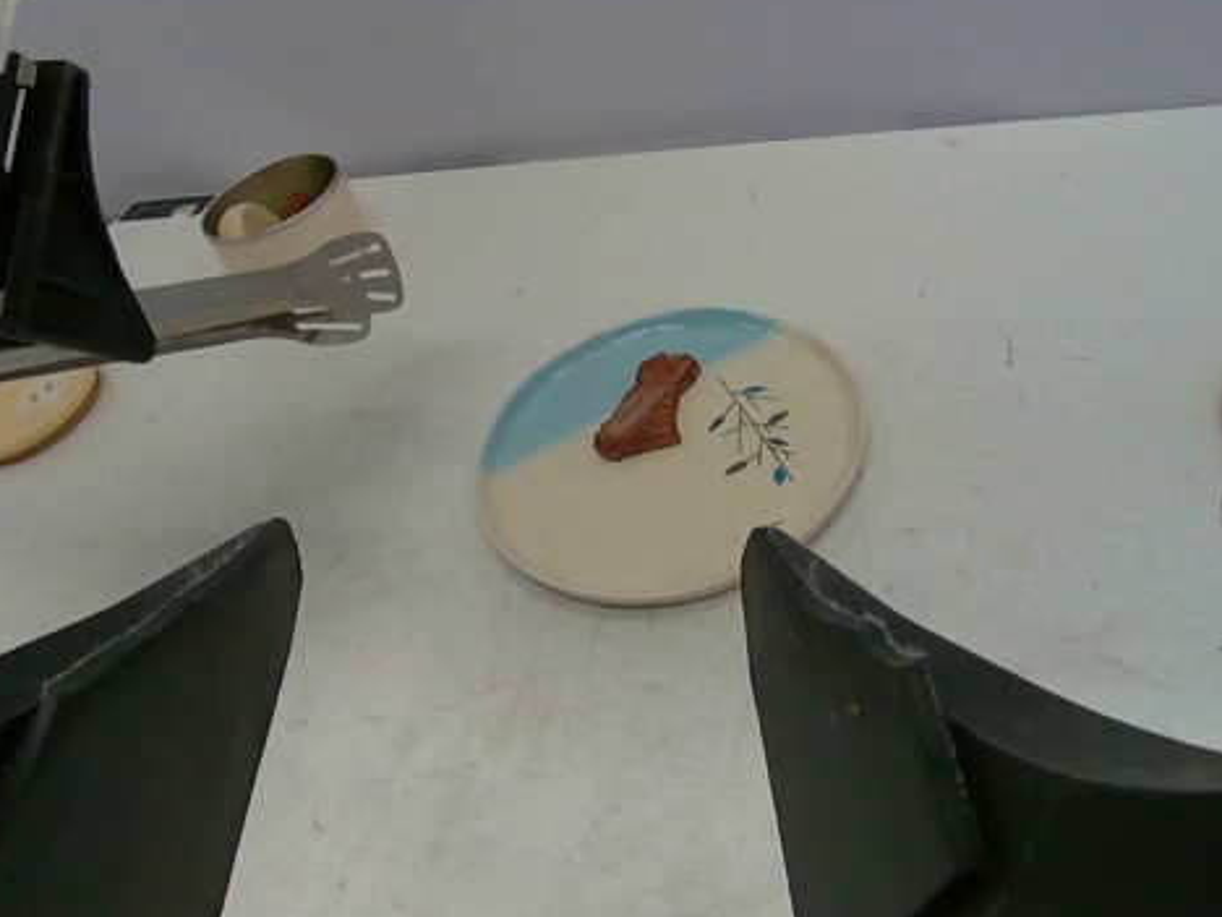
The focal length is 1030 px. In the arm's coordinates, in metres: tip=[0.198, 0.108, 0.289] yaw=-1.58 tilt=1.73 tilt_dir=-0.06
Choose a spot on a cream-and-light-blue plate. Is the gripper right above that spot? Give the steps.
Cream-and-light-blue plate: pixel (648, 529)
Spot straight below the gripper: below the picture
Gap right in the picture ≈ -0.033 m
Gap up in the picture ≈ 0.252 m
Picture right, in the arm's axes = (cos(yaw), sin(yaw)) = (cos(-1.58), sin(-1.58)) = (-0.009, -1.000)
Picture up, in the arm's axes = (-sin(yaw), cos(yaw)) = (1.000, -0.009)
Move = gap right · picture right + gap up · picture up = -0.033 · (-0.009, -1.000) + 0.252 · (1.000, -0.009) = (0.252, 0.031) m
New position = tip + move = (0.198, 0.108) + (0.252, 0.031) = (0.450, 0.139) m
Distance to move = √(0.252² + 0.031²) = 0.254 m
Lined up (within 0.02 m)? 0.254 ≥ 0.02, so no
